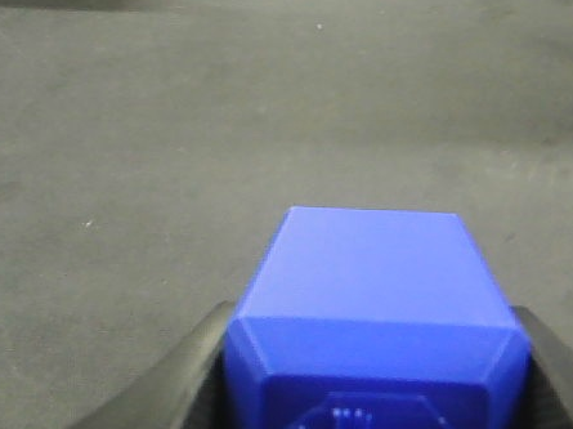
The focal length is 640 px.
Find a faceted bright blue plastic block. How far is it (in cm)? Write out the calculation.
Position in the image: (377, 348)
Edge pixels: (225, 364), (527, 364)
Span in pixels = 527 - 225 = 302 px
True span ≈ 4.5 cm
Distance = focal length * true span / span in pixels = 640 * 4.5 / 302 = 9.5 cm
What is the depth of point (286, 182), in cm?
61.3
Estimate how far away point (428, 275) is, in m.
0.116
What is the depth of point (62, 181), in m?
0.614
